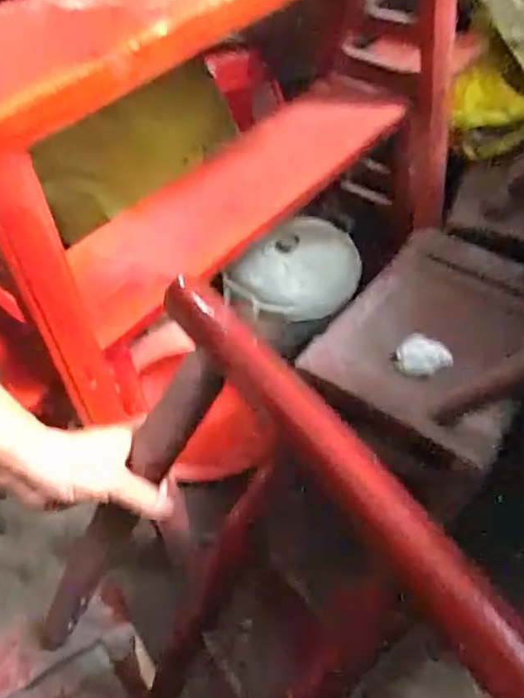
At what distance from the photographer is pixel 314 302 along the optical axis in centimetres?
107.1

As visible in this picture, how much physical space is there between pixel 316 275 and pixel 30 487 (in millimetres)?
764

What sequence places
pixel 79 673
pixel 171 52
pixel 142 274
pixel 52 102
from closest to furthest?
pixel 52 102 < pixel 171 52 < pixel 79 673 < pixel 142 274

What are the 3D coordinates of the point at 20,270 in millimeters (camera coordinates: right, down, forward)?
(-197, -64, 477)

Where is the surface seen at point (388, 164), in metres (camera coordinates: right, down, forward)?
(0.215, -0.325, 1.102)

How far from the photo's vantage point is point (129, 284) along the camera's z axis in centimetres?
68.2

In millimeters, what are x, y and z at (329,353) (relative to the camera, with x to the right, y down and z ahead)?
(91, 5, 881)

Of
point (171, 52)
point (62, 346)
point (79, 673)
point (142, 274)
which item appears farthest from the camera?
point (142, 274)

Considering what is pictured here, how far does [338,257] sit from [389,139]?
0.210 metres

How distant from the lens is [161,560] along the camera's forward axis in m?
0.655

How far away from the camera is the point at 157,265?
2.343ft

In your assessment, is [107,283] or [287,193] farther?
[287,193]

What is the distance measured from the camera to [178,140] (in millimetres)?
962

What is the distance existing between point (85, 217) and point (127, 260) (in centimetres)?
28.7

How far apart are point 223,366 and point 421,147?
2.631 feet

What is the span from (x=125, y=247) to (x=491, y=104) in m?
0.807

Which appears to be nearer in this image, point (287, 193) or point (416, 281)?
point (287, 193)

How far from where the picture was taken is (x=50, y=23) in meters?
0.537

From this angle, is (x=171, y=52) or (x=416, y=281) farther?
(x=416, y=281)

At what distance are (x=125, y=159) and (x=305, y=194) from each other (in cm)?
28.7

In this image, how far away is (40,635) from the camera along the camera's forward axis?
0.599 metres

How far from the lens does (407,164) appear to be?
3.579ft

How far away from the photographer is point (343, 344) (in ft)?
2.907
